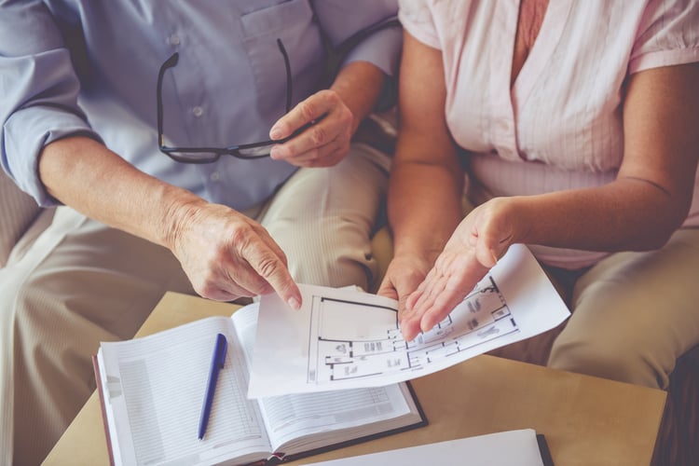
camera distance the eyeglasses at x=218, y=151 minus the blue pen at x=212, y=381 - 18.7 cm.
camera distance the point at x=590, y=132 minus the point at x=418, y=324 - 14.6 cm.
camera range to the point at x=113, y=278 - 108.8 cm.
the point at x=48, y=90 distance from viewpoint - 102.3 cm.
